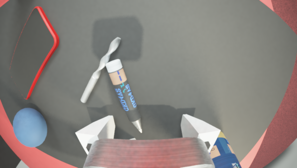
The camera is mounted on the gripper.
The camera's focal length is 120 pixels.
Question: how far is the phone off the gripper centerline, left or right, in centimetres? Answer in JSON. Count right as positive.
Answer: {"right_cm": -14.6}

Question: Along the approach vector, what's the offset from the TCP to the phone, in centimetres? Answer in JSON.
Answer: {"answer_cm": 0.5}

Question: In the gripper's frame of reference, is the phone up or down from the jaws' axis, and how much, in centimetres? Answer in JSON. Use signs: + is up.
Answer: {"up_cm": 9.0}

